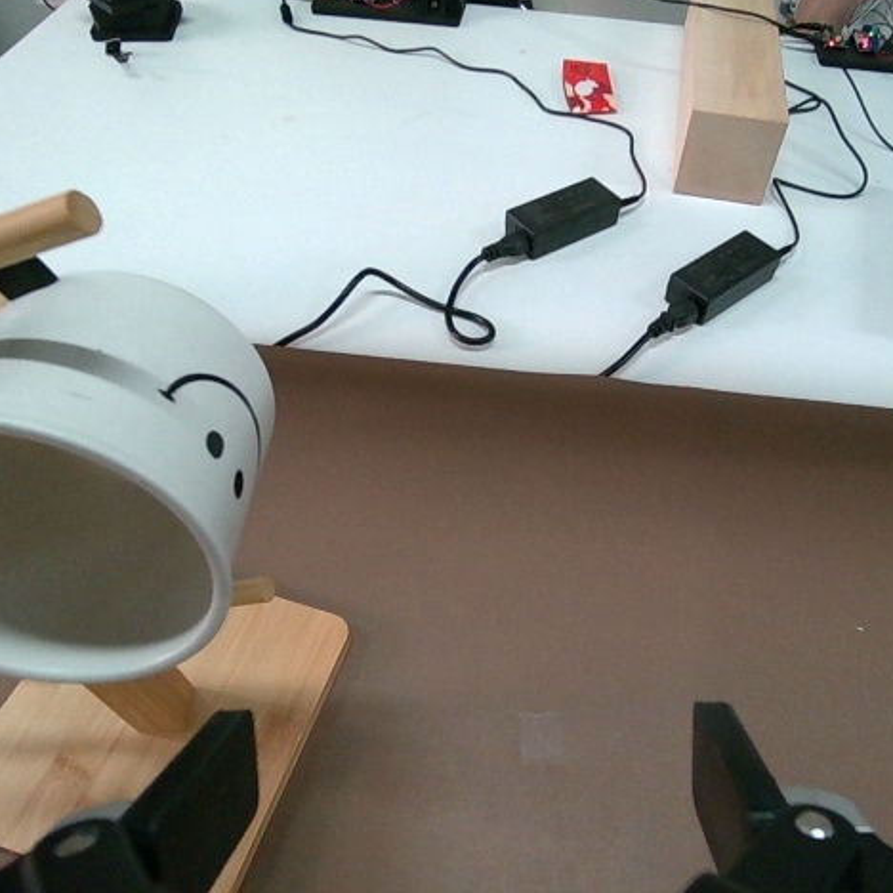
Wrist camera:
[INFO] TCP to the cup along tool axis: 2.6 inches
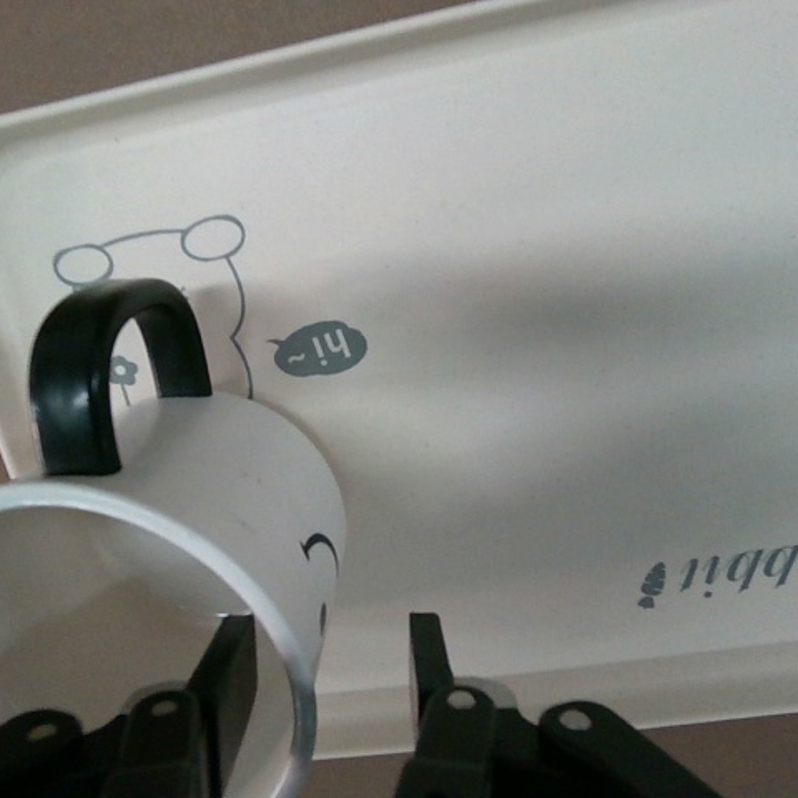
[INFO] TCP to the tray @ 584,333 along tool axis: 1.2 inches
